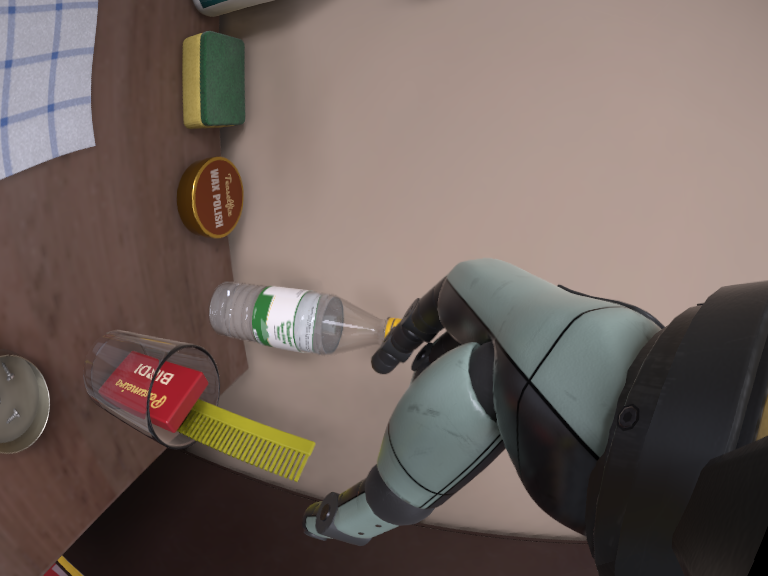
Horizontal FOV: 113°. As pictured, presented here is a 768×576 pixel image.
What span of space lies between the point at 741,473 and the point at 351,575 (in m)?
0.531

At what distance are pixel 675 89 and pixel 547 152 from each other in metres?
0.144

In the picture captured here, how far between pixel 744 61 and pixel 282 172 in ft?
1.603

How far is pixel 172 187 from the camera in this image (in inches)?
12.67

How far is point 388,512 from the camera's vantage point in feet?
0.315

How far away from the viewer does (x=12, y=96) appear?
5.81 inches

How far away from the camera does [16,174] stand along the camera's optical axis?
168 mm

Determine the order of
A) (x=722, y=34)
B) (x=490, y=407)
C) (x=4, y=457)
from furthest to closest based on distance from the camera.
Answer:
(x=722, y=34)
(x=4, y=457)
(x=490, y=407)

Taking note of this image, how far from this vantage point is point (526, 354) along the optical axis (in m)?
0.072

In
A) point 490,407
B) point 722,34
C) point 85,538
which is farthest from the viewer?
point 85,538

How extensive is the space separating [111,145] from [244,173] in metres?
0.166

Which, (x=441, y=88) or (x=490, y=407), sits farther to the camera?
(x=441, y=88)

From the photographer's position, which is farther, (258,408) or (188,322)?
(258,408)

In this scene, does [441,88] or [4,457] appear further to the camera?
[441,88]

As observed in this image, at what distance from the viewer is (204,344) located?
0.393 meters

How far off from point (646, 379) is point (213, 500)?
0.630 metres

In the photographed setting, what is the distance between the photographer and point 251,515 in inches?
19.04

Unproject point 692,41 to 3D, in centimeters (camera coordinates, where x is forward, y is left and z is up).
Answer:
(22.2, -28.0, 22.3)

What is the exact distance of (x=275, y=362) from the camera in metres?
0.481

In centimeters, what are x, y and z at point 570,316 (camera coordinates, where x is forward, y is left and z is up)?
(7.0, -3.7, -0.6)

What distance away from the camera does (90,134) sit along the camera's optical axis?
22.0 centimetres

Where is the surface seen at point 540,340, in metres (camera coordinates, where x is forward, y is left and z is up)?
(0.072, -0.031, -0.010)

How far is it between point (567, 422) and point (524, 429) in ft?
0.036
